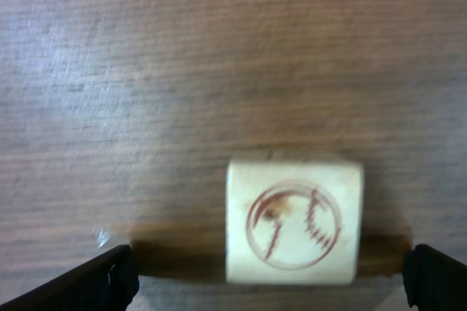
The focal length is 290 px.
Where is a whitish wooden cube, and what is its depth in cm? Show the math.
Pixel: (294, 190)
Edges: (226, 217), (360, 217)
Size in pixels = 360 - 226 = 134 px
Actual size ≈ 3.1 cm
Distance = focal length * actual size / size in pixels = 290 * 3.1 / 134 = 6.7 cm
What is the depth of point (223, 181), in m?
0.095
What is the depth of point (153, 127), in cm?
9.2
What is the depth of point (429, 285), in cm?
8.6
